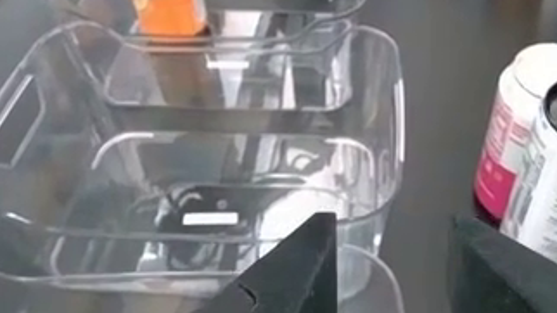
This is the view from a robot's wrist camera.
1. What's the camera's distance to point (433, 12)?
59 centimetres
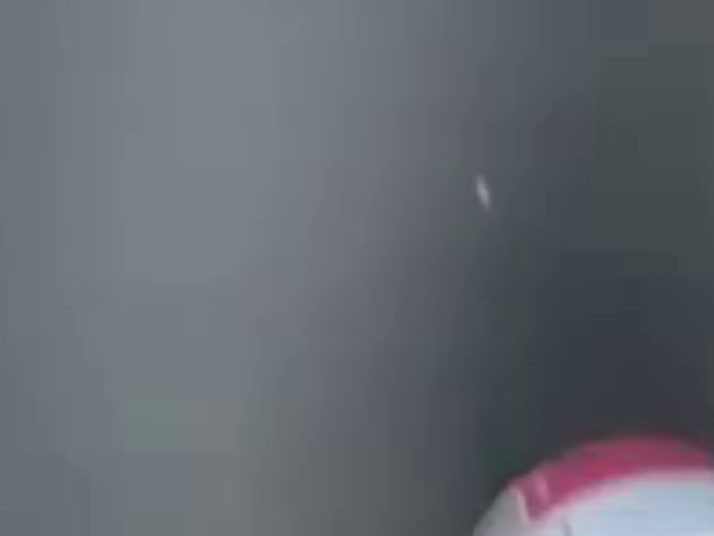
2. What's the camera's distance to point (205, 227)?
24 centimetres
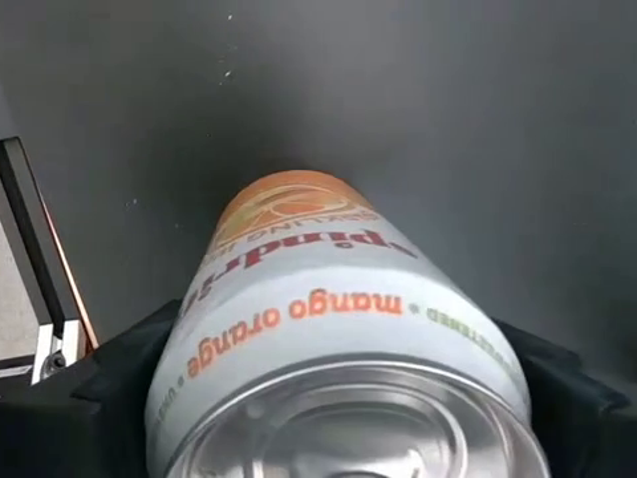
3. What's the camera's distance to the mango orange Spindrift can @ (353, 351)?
6 centimetres
